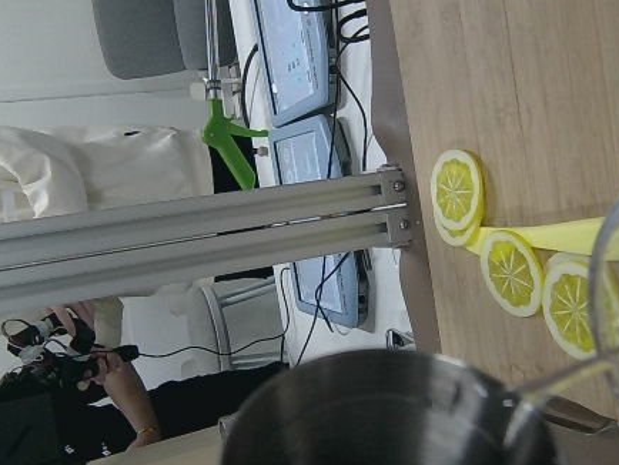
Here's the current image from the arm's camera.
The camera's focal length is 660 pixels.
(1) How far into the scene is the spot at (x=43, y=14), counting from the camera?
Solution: The camera is 230 cm from the spot at (x=43, y=14).
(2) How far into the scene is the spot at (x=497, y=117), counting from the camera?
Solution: The camera is 43 cm from the spot at (x=497, y=117).
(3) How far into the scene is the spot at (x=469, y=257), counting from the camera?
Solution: The camera is 48 cm from the spot at (x=469, y=257).
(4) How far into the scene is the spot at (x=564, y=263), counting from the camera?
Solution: The camera is 38 cm from the spot at (x=564, y=263).
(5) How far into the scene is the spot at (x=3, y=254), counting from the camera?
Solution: The camera is 45 cm from the spot at (x=3, y=254).
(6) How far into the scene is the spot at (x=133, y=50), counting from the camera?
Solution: The camera is 211 cm from the spot at (x=133, y=50).
